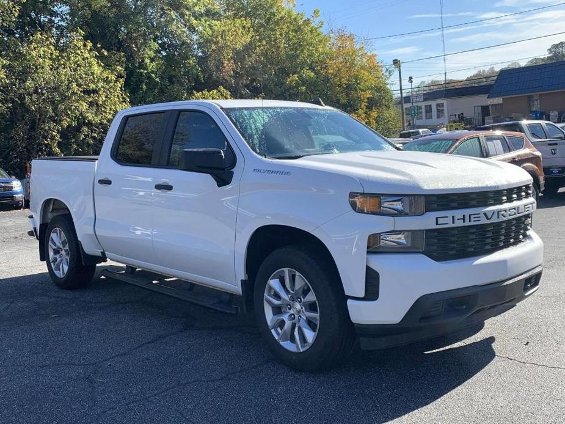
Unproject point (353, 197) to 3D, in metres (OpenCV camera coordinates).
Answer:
(0.46, -0.09, 3.84)

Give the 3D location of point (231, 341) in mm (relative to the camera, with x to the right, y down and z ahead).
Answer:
(-438, 1103, 5043)

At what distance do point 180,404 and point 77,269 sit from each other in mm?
3581

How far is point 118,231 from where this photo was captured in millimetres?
6004

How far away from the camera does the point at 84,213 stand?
21.4 ft

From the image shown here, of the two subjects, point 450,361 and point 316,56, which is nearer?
point 450,361

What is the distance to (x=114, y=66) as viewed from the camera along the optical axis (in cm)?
2448

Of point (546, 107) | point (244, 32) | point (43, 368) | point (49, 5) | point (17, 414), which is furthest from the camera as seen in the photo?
point (546, 107)

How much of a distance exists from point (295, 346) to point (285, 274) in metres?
0.52

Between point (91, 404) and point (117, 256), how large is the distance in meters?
2.56

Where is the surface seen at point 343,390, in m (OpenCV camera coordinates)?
(0.41, 1.18, 3.92)

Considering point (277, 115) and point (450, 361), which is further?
point (277, 115)

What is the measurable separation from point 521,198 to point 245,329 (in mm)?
2608

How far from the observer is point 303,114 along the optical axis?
5477 millimetres

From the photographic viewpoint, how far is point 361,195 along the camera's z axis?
3.82 m

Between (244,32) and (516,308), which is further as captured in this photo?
(244,32)

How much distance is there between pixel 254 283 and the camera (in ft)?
15.4

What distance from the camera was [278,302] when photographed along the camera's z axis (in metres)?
4.37

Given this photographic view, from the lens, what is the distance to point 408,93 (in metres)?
66.6

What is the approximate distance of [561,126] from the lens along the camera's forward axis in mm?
23672

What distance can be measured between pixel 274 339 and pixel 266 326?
125 mm

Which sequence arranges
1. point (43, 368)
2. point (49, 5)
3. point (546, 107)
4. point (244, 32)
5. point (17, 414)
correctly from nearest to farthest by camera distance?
point (17, 414) → point (43, 368) → point (49, 5) → point (244, 32) → point (546, 107)

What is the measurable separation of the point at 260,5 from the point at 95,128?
14.6 m
